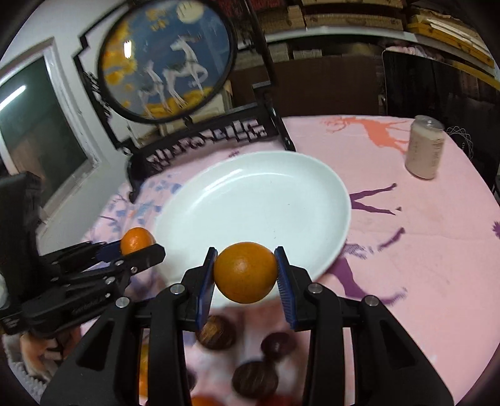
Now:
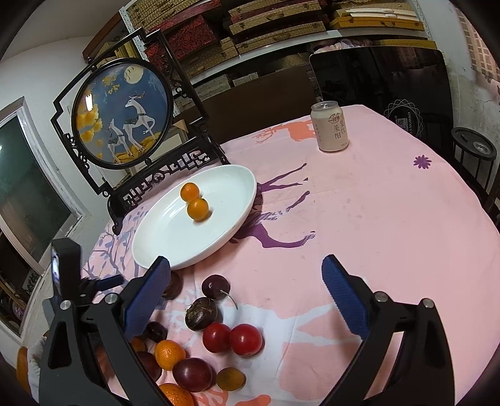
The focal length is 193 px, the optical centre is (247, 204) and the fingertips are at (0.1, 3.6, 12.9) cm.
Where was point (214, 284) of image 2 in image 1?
[281, 347]
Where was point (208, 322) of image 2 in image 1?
[268, 393]
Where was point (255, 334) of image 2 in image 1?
out of view
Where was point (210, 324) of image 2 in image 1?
[271, 395]
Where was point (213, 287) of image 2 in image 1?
[281, 350]
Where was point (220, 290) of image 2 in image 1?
[287, 353]
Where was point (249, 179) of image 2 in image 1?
[336, 187]
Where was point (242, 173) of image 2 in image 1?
[324, 174]
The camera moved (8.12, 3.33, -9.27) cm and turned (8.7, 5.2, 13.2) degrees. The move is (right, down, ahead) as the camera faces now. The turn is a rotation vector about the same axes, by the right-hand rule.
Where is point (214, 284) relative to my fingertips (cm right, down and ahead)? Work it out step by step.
In image 1: (281, 347)
Lens distortion: too large to triangulate
Depth ≈ 19.6 cm
Right of the camera ≈ -3.6 cm
Down from the camera ≈ 8.9 cm
Offset = (right, down, depth) - fingertips = (-3.6, 8.9, 19.6) - (0.1, 3.6, 12.9) = (-3.7, 5.3, 6.7) cm
Between the fingers? no
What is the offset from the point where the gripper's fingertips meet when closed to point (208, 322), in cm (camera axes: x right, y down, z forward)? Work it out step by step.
In image 1: (268, 393)
Lens distortion: too large to triangulate
Depth ≈ 16.3 cm
Right of the camera ≈ -3.9 cm
Down from the camera ≈ 11.8 cm
Offset = (right, down, depth) - fingertips = (-3.9, 11.8, 16.3) - (0.1, 3.6, 12.9) = (-4.0, 8.2, 3.4) cm
Between the fingers? no
